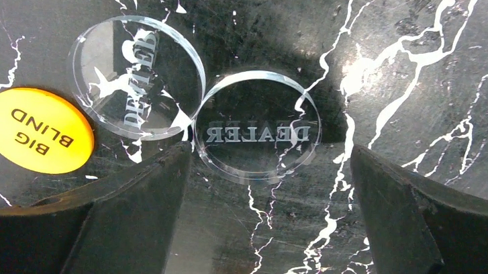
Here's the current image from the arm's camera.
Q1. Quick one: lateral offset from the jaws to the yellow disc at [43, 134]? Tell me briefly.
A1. Around 11.1 centimeters left.

